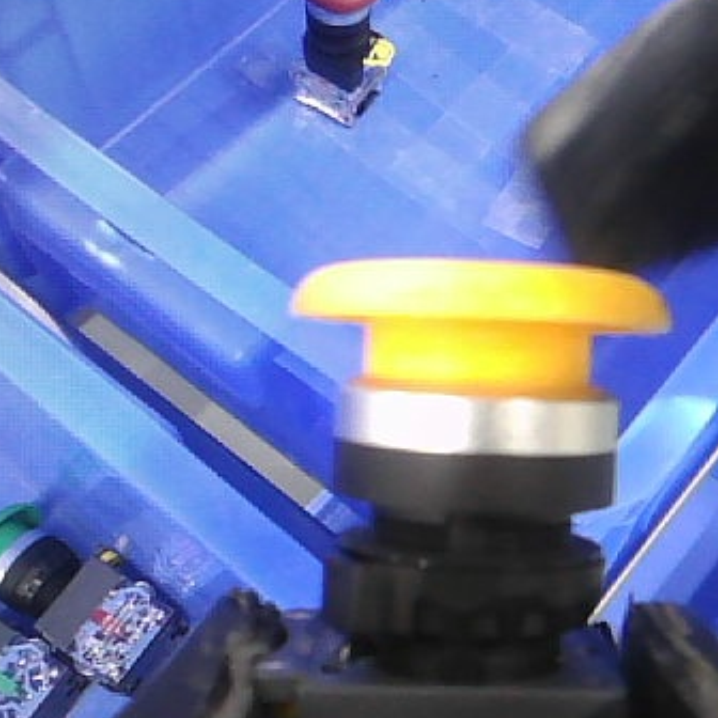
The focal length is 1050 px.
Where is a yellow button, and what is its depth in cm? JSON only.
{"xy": [456, 325], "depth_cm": 10.1}
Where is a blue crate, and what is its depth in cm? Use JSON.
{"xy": [129, 73], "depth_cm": 48.1}
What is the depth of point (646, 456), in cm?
26.2
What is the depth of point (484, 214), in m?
0.496
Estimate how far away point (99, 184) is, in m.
0.294
